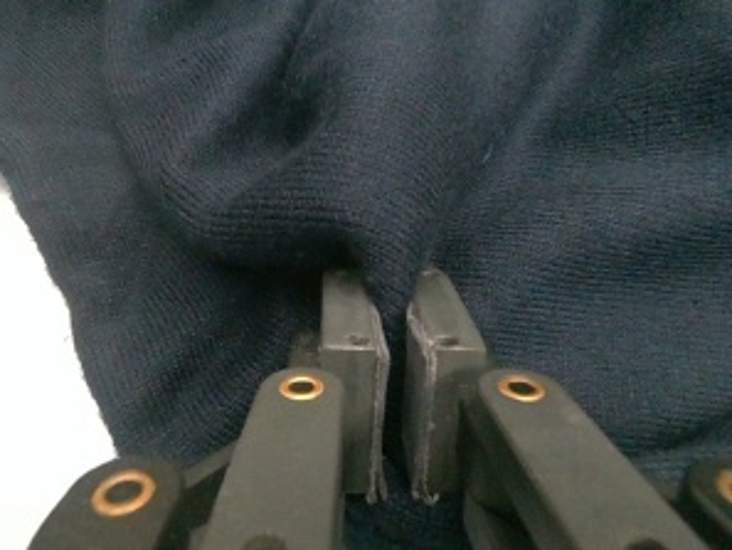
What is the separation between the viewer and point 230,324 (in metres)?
0.095

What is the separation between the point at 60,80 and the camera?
139 mm

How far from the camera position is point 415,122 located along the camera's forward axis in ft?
0.310

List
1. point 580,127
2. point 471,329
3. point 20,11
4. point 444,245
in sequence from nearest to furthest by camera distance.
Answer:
point 471,329
point 444,245
point 580,127
point 20,11

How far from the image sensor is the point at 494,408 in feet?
0.225

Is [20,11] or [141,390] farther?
[20,11]

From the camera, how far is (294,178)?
89 millimetres

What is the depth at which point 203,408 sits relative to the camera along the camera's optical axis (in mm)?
86

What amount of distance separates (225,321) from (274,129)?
0.049 metres

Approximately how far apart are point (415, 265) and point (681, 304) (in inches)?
2.38

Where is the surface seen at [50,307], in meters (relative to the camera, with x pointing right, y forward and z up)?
(-0.062, 0.100, -0.006)

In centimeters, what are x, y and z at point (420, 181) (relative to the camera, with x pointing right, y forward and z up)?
(0.9, 9.3, 1.6)

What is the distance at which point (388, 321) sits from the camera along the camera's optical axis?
0.292 feet

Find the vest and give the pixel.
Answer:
(296,139)

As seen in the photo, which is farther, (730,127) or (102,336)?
(730,127)

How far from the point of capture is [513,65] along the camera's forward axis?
0.127m

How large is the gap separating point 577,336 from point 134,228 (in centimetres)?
8.9

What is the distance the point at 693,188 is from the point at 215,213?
0.097m
